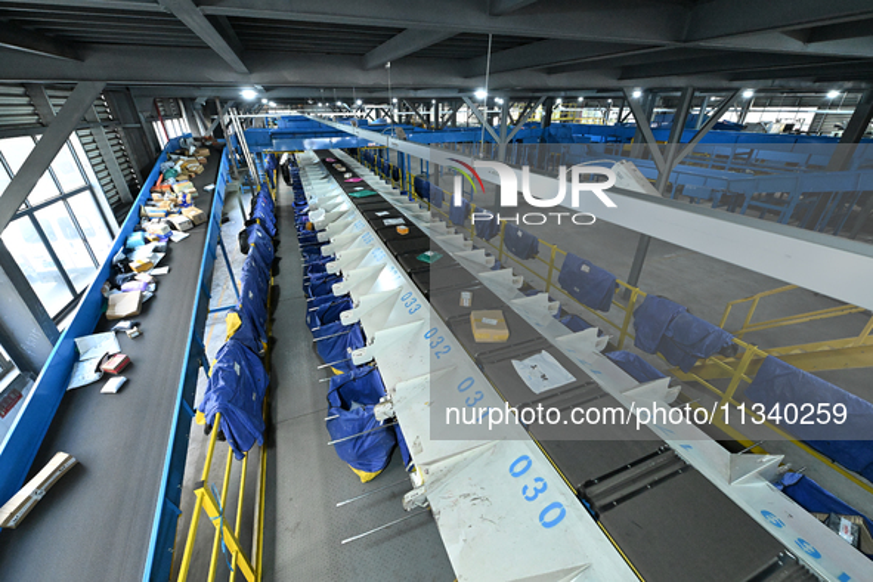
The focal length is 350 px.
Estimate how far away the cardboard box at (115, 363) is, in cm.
320.1
